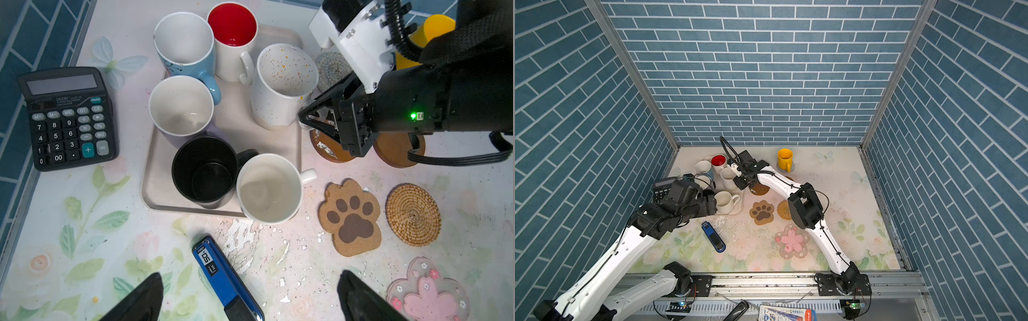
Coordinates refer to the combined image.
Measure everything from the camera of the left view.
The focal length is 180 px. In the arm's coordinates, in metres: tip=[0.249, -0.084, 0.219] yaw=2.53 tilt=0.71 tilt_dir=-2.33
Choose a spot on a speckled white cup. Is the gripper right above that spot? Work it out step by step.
Speckled white cup: pixel (283, 86)
Going straight down, the gripper lands at: (231, 239)
Offset right in the picture ≈ 0.077 m
Offset up in the picture ≈ 0.228 m
Picture right, in the arm's axes = (cos(yaw), sin(yaw)) = (cos(2.53), sin(2.53)) = (-0.819, 0.574)
Picture up, in the arm's axes = (-sin(yaw), cos(yaw)) = (-0.574, -0.819)
Move = offset right · picture right + offset up · picture up = 0.077 · (-0.819, 0.574) + 0.228 · (-0.574, -0.819) = (-0.194, -0.143) m
Goal = tip + move = (0.249, -0.084) + (-0.194, -0.143) = (0.055, -0.227) m
Distance to move = √((-0.194)² + (-0.143)²) = 0.241 m
Lined up (within 0.02 m)? 0.241 ≥ 0.02, so no
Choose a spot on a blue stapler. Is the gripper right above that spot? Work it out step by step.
Blue stapler: pixel (221, 274)
Going straight down, the gripper lands at: (231, 239)
Offset right in the picture ≈ -0.014 m
Offset up in the picture ≈ -0.039 m
Picture right, in the arm's axes = (cos(yaw), sin(yaw)) = (cos(2.53), sin(2.53)) = (-0.819, 0.574)
Picture up, in the arm's axes = (-sin(yaw), cos(yaw)) = (-0.574, -0.819)
Move = offset right · picture right + offset up · picture up = -0.014 · (-0.819, 0.574) + (-0.039) · (-0.574, -0.819) = (0.034, 0.024) m
Goal = tip + move = (0.249, -0.084) + (0.034, 0.024) = (0.283, -0.060) m
Distance to move = √(0.034² + 0.024²) = 0.042 m
Lined up (within 0.02 m)? 0.042 ≥ 0.02, so no
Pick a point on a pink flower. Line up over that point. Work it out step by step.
Pink flower: pixel (427, 294)
Going straight down, the gripper lands at: (231, 239)
Offset right in the picture ≈ 0.347 m
Offset up in the picture ≈ -0.089 m
Picture right, in the arm's axes = (cos(yaw), sin(yaw)) = (cos(2.53), sin(2.53)) = (-0.819, 0.574)
Picture up, in the arm's axes = (-sin(yaw), cos(yaw)) = (-0.574, -0.819)
Move = offset right · picture right + offset up · picture up = 0.347 · (-0.819, 0.574) + (-0.089) · (-0.574, -0.819) = (-0.233, 0.272) m
Goal = tip + move = (0.249, -0.084) + (-0.233, 0.272) = (0.016, 0.188) m
Distance to move = √((-0.233)² + 0.272²) = 0.358 m
Lined up already (within 0.02 m)? 0.358 ≥ 0.02, so no
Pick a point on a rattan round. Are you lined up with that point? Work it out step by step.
Rattan round: pixel (413, 214)
Going straight down, the gripper lands at: (231, 239)
Offset right in the picture ≈ 0.344 m
Offset up in the picture ≈ 0.039 m
Picture right, in the arm's axes = (cos(yaw), sin(yaw)) = (cos(2.53), sin(2.53)) = (-0.819, 0.574)
Picture up, in the arm's axes = (-sin(yaw), cos(yaw)) = (-0.574, -0.819)
Move = offset right · picture right + offset up · picture up = 0.344 · (-0.819, 0.574) + 0.039 · (-0.574, -0.819) = (-0.304, 0.166) m
Goal = tip + move = (0.249, -0.084) + (-0.304, 0.166) = (-0.055, 0.082) m
Distance to move = √((-0.304)² + 0.166²) = 0.346 m
Lined up (within 0.02 m)? 0.346 ≥ 0.02, so no
